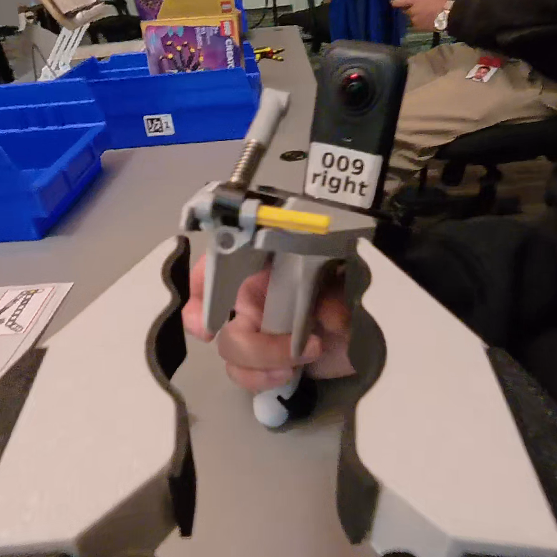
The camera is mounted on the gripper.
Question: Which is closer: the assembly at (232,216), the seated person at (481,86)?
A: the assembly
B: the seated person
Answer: A

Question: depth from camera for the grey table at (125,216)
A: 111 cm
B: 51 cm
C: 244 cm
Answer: B

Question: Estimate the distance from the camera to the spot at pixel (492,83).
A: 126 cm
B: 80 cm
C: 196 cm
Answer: A

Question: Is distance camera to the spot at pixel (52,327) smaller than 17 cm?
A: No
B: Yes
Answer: A

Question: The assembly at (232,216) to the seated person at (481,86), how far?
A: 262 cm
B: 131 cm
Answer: B

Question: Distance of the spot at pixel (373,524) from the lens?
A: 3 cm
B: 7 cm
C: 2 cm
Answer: B

